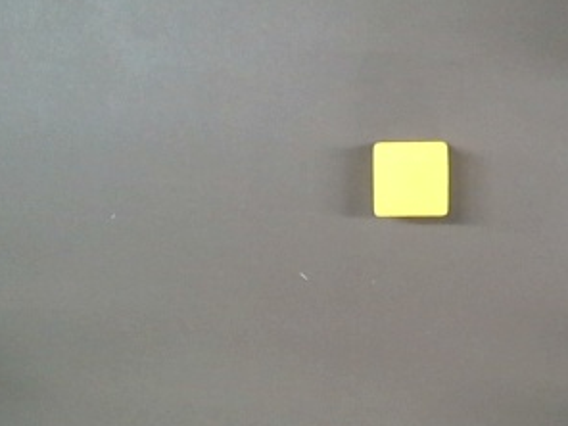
distance from the block at x=411, y=179 to the point at x=217, y=175 (m): 0.15
real distance the point at x=240, y=48 to the point at x=524, y=261 (m): 0.26
the point at x=402, y=233 to the point at x=526, y=79 dist (m): 0.14
the point at x=284, y=43 z-depth (m): 0.55
depth reading for the block at x=411, y=179 (m): 0.49
the point at x=415, y=304 depth value (m): 0.55
the point at x=526, y=79 distance from lens (m): 0.52
